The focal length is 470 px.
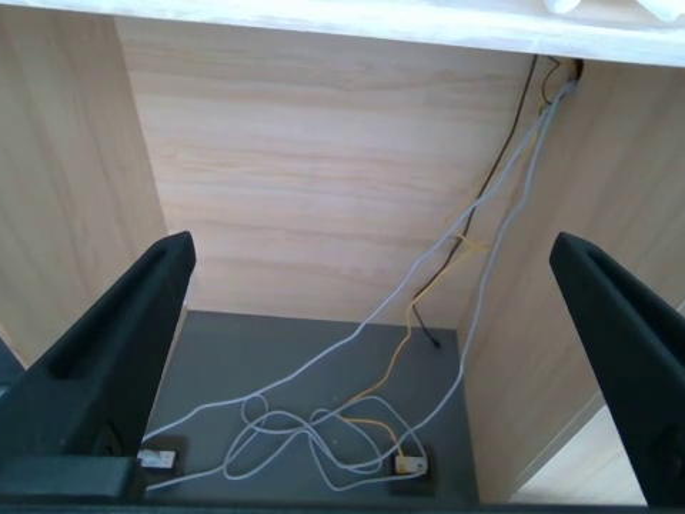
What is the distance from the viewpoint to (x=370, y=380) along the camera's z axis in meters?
1.209

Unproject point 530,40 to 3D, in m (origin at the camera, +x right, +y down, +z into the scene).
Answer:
(0.108, -0.124, 0.280)

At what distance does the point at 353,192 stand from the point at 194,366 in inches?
23.51

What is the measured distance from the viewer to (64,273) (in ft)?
2.334

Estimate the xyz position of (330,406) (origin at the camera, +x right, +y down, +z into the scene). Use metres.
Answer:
(-0.028, 0.362, 1.161)

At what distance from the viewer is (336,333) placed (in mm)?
1293

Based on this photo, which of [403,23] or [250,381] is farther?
[250,381]

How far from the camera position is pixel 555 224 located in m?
0.812

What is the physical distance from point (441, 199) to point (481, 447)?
55.5 cm

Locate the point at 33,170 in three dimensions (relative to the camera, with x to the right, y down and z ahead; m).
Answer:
(-0.399, -0.111, 0.629)

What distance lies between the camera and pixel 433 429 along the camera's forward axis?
3.749 feet

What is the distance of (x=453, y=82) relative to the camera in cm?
85.2

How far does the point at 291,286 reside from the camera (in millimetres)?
1237

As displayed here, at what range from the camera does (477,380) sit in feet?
3.680

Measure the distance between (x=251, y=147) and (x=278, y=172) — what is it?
7.5 cm

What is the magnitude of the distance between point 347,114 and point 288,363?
64.4 cm

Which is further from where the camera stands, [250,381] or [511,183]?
[250,381]

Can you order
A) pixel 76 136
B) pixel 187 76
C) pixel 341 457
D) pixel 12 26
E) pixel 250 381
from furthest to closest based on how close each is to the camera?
pixel 250 381, pixel 341 457, pixel 187 76, pixel 76 136, pixel 12 26

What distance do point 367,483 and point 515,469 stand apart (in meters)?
0.331

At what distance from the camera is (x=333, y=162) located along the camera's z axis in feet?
3.200

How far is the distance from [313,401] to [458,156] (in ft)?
2.163

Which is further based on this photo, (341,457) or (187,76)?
(341,457)

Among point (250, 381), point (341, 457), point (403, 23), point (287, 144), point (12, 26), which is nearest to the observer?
point (403, 23)
